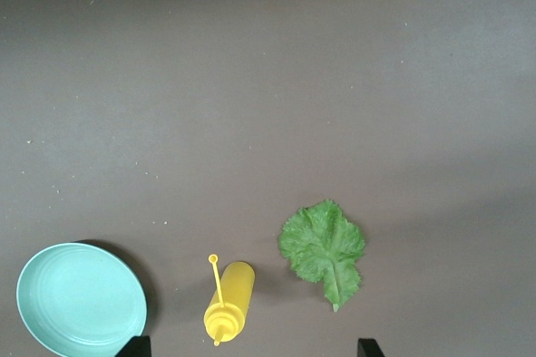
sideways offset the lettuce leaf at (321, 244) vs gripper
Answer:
Right by 7.3 cm.
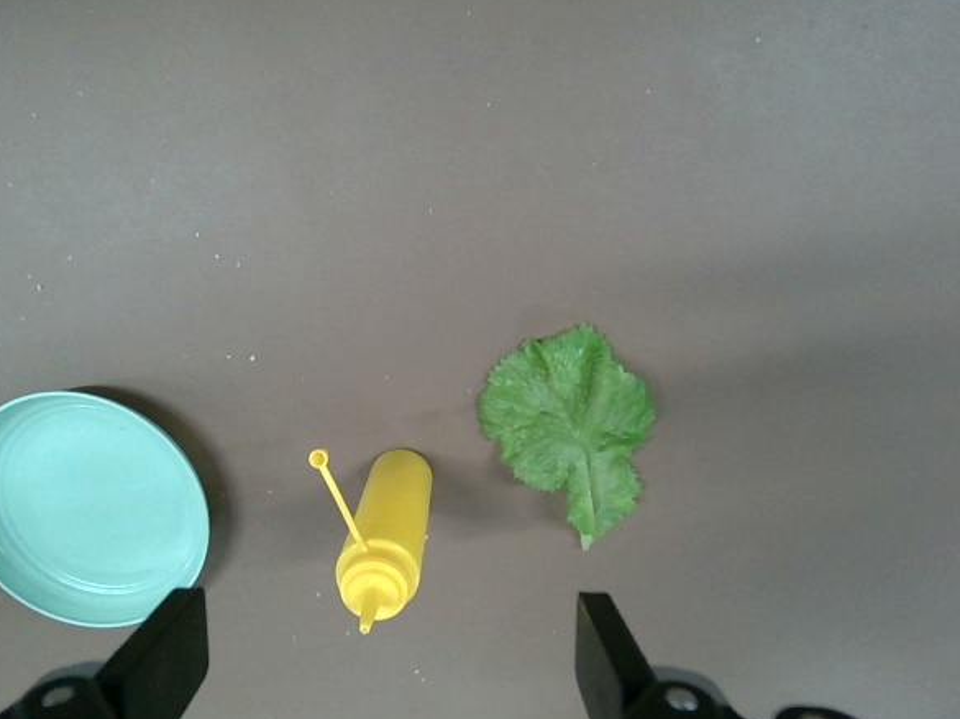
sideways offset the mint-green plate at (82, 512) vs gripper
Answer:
Left by 27.1 cm.
